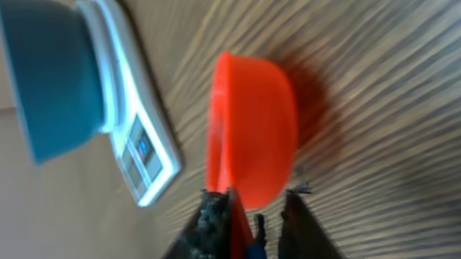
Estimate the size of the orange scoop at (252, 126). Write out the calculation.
Actual size ≈ 5.8 cm
Endpoints: (249, 208), (256, 59)
Apparent size = √((256 - 249)² + (208 - 59)²) = 149 px
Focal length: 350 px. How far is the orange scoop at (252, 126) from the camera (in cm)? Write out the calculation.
Depth = focal length × actual size / apparent size = 350 × 5.8 / 149 = 13.6 cm
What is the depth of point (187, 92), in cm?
25.4
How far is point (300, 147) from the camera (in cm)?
15.8
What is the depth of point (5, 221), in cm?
88.9
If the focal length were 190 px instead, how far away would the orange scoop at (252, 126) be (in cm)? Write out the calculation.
Depth = focal length × actual size / apparent size = 190 × 5.8 / 149 = 7.4 cm
